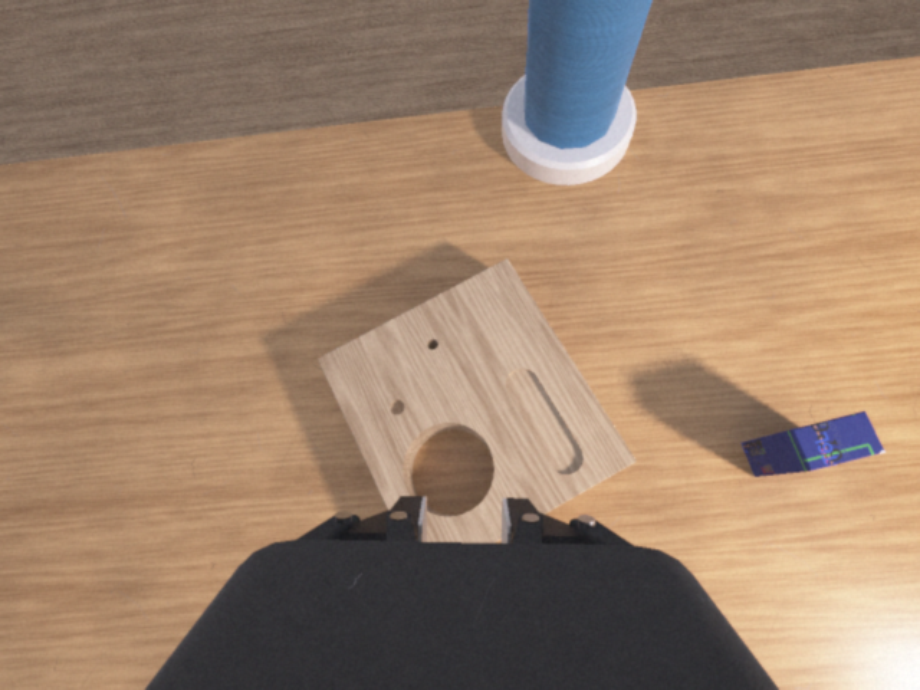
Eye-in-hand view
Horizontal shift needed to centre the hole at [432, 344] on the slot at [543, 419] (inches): 3 inches
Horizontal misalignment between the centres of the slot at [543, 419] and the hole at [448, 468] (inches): 2 inches
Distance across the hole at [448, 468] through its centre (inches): 2 inches
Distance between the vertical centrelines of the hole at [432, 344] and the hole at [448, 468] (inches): 3 inches
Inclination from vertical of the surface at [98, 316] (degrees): 90°
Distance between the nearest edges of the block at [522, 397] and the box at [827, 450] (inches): 3 inches
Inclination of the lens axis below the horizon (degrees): 72°
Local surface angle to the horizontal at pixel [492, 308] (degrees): 0°
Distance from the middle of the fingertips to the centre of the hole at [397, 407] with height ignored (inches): 3 inches
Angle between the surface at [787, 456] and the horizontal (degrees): 90°
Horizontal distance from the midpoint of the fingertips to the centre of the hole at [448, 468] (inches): 1 inch
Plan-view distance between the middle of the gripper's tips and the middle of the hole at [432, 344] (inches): 4 inches
